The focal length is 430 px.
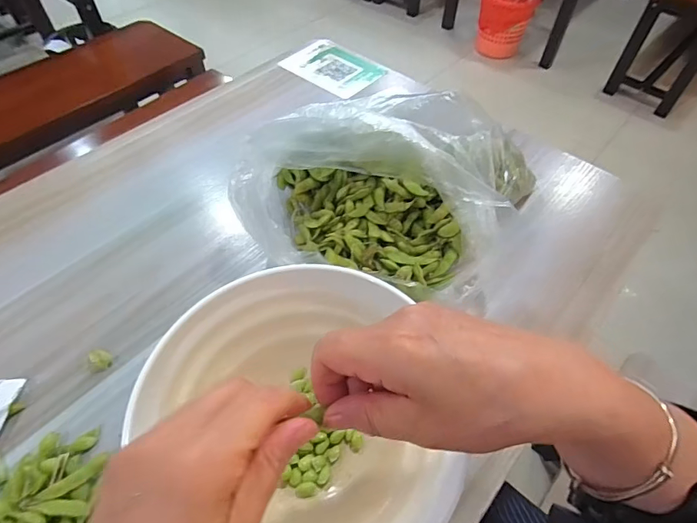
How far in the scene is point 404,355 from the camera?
0.185 meters

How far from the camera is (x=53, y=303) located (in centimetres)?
44.4

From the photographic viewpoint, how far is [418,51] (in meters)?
2.547

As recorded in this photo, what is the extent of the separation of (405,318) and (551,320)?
285mm

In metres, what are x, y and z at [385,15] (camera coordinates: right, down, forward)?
(0.220, -1.447, 2.541)

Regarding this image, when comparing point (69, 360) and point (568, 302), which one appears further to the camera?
point (568, 302)

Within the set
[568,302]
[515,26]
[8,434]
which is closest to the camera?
[8,434]

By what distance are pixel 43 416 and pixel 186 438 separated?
0.907 ft

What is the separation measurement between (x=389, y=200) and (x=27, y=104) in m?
1.300

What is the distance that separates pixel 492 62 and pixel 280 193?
2.091 meters

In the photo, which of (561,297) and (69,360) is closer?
(69,360)

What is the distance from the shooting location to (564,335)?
1.348 feet

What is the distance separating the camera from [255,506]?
18.0cm

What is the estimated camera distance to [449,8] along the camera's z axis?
2.296m

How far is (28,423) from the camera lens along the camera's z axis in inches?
14.19

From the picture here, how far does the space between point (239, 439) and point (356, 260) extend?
26.8 cm

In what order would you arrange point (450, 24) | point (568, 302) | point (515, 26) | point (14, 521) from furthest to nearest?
point (450, 24) > point (515, 26) > point (568, 302) > point (14, 521)

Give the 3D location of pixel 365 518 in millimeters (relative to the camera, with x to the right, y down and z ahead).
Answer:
(11, 162, 272)

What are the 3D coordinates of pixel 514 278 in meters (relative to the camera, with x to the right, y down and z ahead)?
(0.176, 0.018, 0.455)

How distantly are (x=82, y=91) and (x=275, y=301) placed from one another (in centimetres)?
131.7

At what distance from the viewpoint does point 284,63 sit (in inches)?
27.44

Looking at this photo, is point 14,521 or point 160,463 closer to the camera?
point 160,463

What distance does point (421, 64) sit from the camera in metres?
2.574
